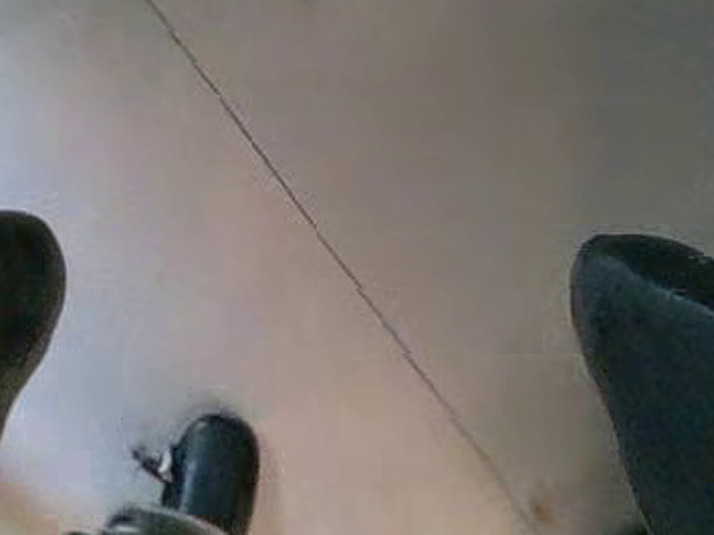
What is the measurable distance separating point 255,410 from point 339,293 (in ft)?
0.367

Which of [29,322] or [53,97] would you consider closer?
[29,322]

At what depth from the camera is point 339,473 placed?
663 millimetres

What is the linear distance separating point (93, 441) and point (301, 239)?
0.225m

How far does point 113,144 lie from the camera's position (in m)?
0.605

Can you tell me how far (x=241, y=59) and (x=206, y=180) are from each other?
96 millimetres

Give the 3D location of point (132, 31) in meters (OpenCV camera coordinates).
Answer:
(-0.170, -0.179, 0.593)

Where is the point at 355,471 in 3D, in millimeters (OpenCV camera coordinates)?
(-3, 158, 665)

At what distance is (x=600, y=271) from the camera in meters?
0.098

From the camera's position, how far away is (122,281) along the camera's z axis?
2.029 ft

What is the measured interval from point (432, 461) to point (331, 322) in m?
0.136

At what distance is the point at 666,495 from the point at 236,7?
57.0 centimetres

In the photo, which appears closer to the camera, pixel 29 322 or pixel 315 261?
pixel 29 322

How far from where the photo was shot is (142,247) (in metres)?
0.618

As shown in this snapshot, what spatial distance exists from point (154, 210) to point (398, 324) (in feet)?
0.684

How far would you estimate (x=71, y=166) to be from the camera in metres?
0.603

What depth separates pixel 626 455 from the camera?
96 millimetres

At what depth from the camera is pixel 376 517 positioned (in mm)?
671

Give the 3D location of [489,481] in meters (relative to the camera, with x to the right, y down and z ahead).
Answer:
(0.101, 0.165, 0.679)

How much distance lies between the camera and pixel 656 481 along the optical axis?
8.9 centimetres
